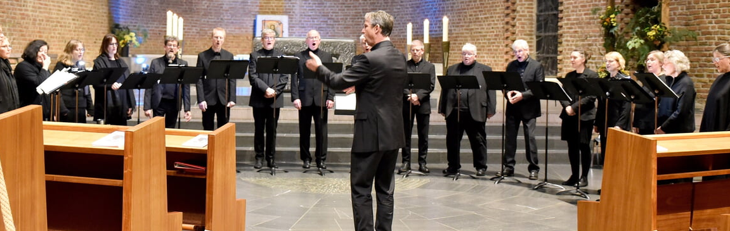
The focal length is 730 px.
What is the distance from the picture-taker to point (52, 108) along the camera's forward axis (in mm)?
6983

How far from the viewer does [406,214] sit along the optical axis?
18.8ft

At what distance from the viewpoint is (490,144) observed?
353 inches

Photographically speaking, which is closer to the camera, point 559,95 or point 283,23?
point 559,95

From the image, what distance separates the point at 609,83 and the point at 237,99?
5.63m

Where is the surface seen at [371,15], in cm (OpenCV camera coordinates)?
(4, -57, 415)

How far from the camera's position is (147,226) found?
321 cm

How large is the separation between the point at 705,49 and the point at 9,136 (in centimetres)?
938

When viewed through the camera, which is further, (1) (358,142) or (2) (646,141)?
(1) (358,142)

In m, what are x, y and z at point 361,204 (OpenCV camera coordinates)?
(-0.02, 0.52, 4.25)

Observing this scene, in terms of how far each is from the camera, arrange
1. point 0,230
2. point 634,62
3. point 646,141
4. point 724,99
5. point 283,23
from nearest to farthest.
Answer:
point 0,230
point 646,141
point 724,99
point 634,62
point 283,23

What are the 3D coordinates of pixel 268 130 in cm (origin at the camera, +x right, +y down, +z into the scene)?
(-103, 16, 778)

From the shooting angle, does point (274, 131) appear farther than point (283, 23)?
No

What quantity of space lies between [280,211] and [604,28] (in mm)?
7251

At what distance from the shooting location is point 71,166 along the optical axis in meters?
3.68

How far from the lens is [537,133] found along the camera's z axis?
30.8 feet

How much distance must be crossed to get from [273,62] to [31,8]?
7511 millimetres

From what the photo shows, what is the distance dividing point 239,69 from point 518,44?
110 inches

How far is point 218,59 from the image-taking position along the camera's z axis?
7065mm

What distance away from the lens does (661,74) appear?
6476mm

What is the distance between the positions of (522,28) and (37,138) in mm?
11972

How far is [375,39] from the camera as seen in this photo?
4196 millimetres

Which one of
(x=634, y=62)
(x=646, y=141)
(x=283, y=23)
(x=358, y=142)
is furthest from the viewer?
(x=283, y=23)
